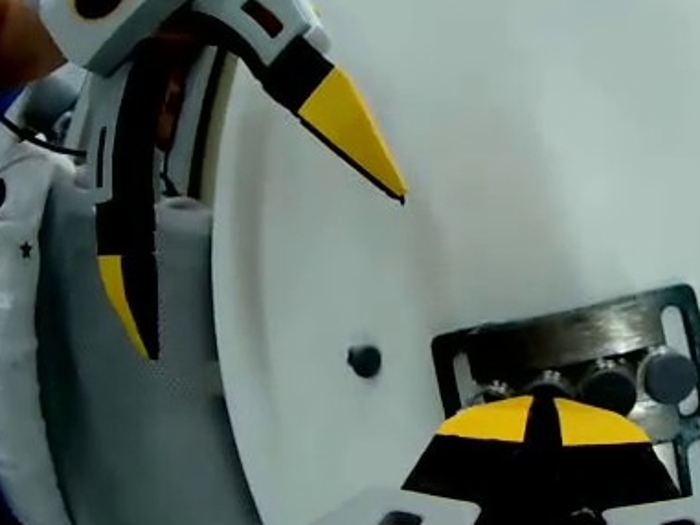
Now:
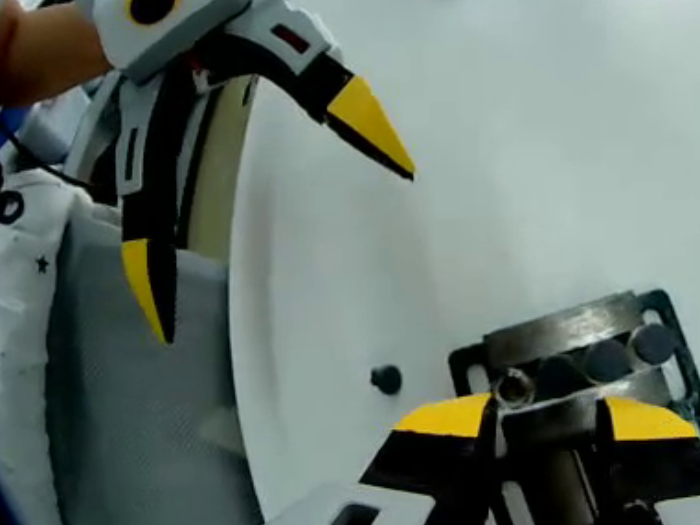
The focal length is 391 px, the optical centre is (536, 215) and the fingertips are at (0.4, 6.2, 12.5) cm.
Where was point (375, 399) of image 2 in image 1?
[357, 381]
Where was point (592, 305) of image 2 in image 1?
[601, 310]
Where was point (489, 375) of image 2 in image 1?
[478, 369]
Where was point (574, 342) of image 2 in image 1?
[573, 354]
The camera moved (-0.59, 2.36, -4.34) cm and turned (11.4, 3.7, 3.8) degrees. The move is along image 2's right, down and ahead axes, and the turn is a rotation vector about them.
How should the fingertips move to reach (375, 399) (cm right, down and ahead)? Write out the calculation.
Same point in image 1: (357, 381)
Lens distortion: large, but it mostly cancels out here
Without the rotation = (357, 381) rotated by (-11.4, -3.7, -3.8) degrees = (317, 506)
Disparity in y = 506 − 399 = 107 px
Pixels from centre = 506 − 215 = 291 px
Depth = (focal length × move down − pixels from centre × move ahead) ÷ disparity = (391 × 2.36 − 291 × (-4.34)) ÷ 107 = (922.76 − (-1262.94)) ÷ 107 = 2185.7 ÷ 107 = 20.4 cm
Right of the camera ≈ -9.8 cm
Down from the camera ≈ 11.1 cm
From the fingertips = (right, down, depth) − fingertips = (-9.8, 11.1, 20.4) − (0.4, 6.2, 12.5) = (-10.2, 4.9, 7.9) cm
Between the fingers? no
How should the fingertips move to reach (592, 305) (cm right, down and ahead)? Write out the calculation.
Same point in image 1: (601, 310)
Lens distortion: small
Without the rotation = (601, 310) rotated by (-11.4, -3.7, -3.8) degrees = (588, 392)
Disparity in y = 392 − 305 = 87 px
Pixels from centre = 392 − 215 = 177 px
Depth = (focal length × move down − pixels from centre × move ahead) ÷ disparity = (391 × 2.36 − 177 × (-4.34)) ÷ 87 = (922.76 − (-768.18)) ÷ 87 = 1690.94 ÷ 87 = 19.4 cm
Right of the camera ≈ 2.9 cm
Down from the camera ≈ 4.6 cm
From the fingertips = (right, down, depth) − fingertips = (2.9, 4.6, 19.4) − (0.4, 6.2, 12.5) = (2.5, -1.6, 6.9) cm
Between the fingers? no
